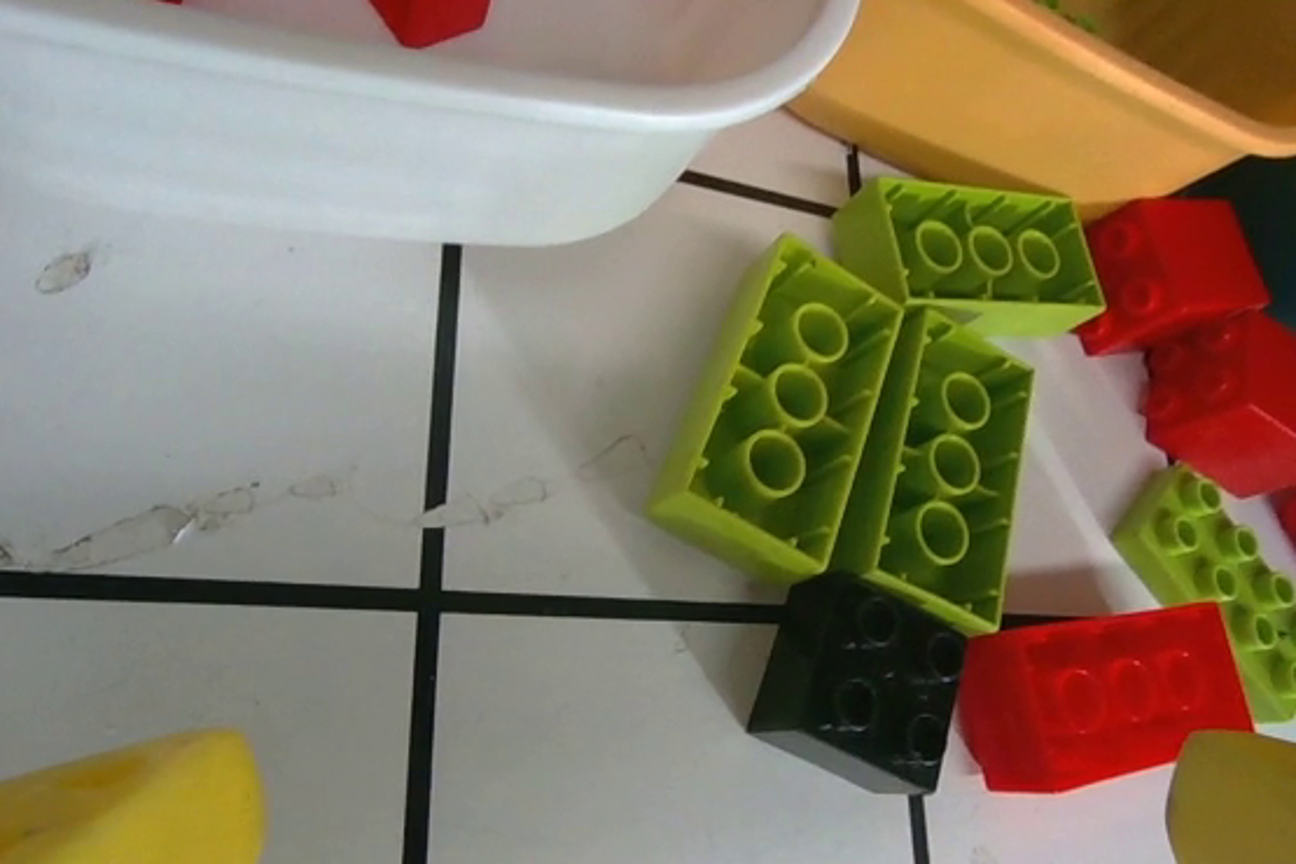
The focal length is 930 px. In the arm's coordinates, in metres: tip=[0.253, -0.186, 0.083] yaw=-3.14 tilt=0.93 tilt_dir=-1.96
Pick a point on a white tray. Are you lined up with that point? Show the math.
White tray: at (669, 3)
Where the gripper would land if lowered vertically: (507, 783)
Offset right in the image ≈ 0.018 m
Offset up in the image ≈ 0.164 m
Image right, in the arm's axes = (cos(yaw), sin(yaw)) = (cos(-3.14), sin(-3.14)) = (-1.000, -0.002)
Image up, in the arm's axes = (-sin(yaw), cos(yaw)) = (0.002, -1.000)
Move = offset right × image right + offset up × image up = 0.018 × (-1.000, -0.002) + 0.164 × (0.002, -1.000) = (-0.018, -0.164) m
Target = tip + move = (0.253, -0.186) + (-0.018, -0.164) = (0.235, -0.350) m
Distance to move = √((-0.018)² + (-0.164)²) = 0.165 m
Lined up (within 0.02 m)? 0.165 ≥ 0.02, so no
